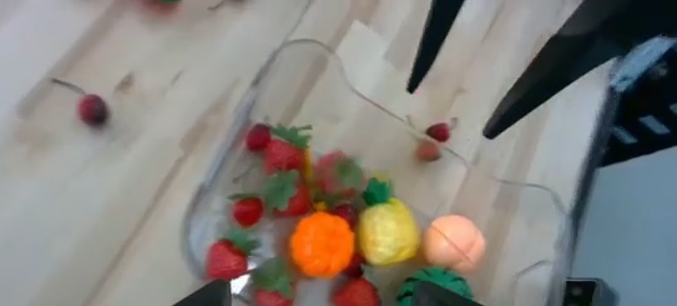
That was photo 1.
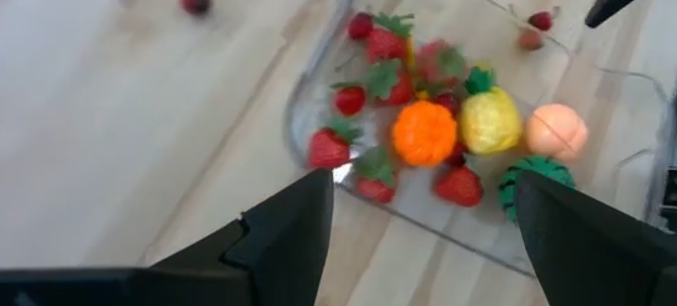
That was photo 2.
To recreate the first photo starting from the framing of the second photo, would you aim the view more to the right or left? Right.
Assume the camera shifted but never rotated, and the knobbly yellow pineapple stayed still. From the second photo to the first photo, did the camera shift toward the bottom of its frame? No.
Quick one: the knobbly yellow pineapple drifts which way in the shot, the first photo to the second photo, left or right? Right.
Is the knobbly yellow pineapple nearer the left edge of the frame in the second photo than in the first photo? No.
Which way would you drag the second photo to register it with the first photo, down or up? Down.
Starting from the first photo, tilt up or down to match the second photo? Down.
